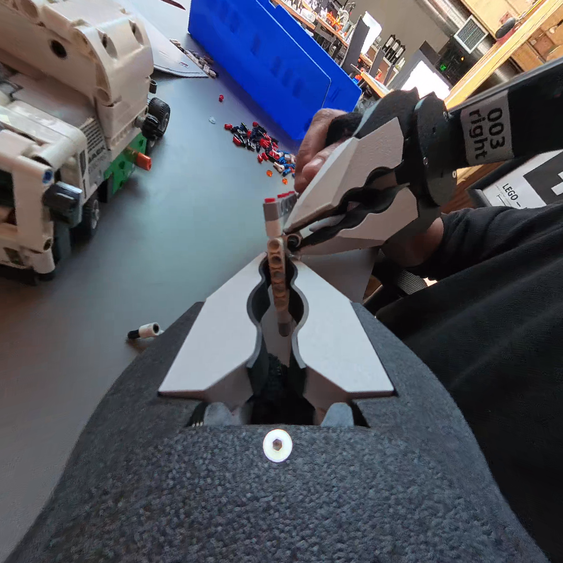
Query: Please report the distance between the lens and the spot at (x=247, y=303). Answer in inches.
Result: About 3.7 in from the camera.
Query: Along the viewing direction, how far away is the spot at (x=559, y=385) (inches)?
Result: The camera is 7.0 in from the spot at (x=559, y=385).
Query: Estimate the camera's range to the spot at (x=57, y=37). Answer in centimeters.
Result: The camera is 9.5 cm from the spot at (x=57, y=37).
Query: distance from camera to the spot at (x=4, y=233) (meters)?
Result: About 0.094 m.
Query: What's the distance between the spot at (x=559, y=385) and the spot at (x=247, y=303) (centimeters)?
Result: They're about 24.6 cm apart.
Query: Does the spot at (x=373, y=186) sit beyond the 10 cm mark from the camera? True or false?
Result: True
